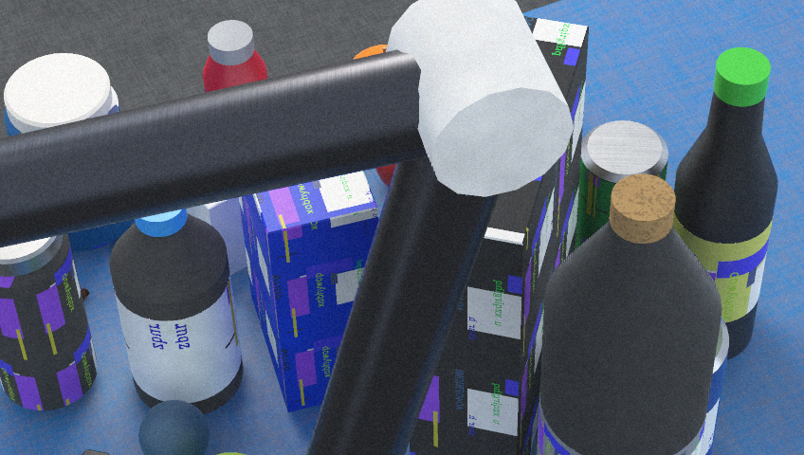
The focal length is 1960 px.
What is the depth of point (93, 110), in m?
1.23
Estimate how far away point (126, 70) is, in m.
2.37
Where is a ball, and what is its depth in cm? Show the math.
Position in the image: (173, 429)
Endpoints: (140, 427), (208, 427)
Apparent size = 208 − 140 = 68 px
Physical size ≈ 4.0 cm
Depth = focal length × physical size / apparent size = 1960 × 4.0 / 68 = 115.3 cm
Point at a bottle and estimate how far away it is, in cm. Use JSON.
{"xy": [731, 191], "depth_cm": 113.0}
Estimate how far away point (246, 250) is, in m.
1.25
